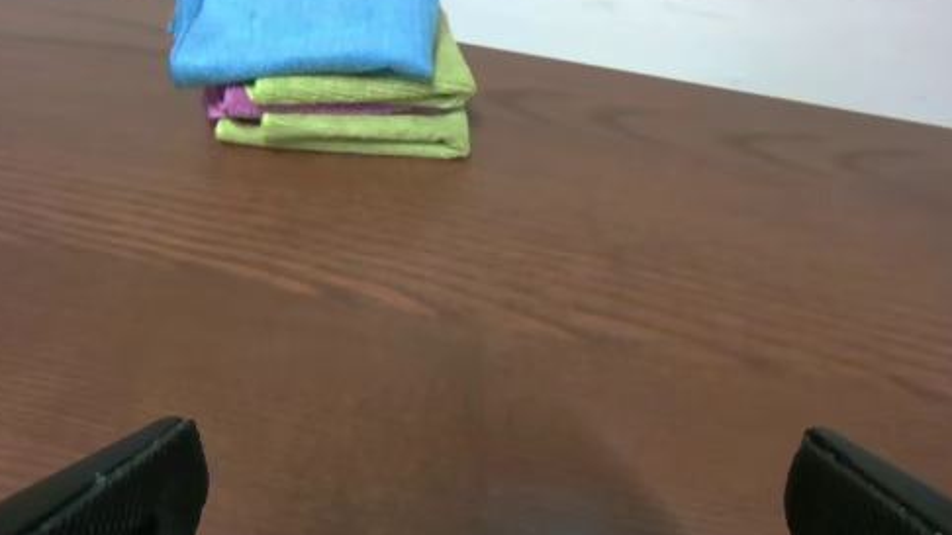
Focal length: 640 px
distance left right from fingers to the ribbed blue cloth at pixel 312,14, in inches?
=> left: 4.5 inches
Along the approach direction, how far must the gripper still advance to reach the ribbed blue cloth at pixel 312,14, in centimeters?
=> 35.5 centimeters
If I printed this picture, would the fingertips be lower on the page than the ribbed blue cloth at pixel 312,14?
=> yes
